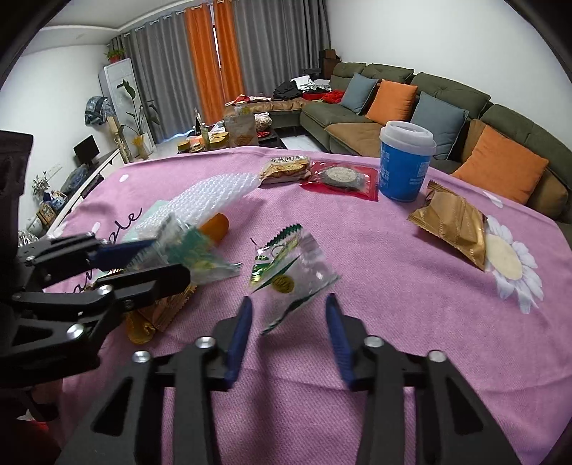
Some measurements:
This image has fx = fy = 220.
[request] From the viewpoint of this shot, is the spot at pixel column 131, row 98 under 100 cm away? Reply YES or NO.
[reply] NO
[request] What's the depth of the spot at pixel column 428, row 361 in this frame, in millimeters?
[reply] 61 mm
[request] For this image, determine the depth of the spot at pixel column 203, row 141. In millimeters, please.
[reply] 1036 mm
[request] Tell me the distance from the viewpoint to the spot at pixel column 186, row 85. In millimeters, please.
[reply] 2514 mm
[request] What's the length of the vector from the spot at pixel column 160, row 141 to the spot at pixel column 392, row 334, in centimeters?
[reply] 411.2 cm
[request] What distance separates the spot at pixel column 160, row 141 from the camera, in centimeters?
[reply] 298.5 cm
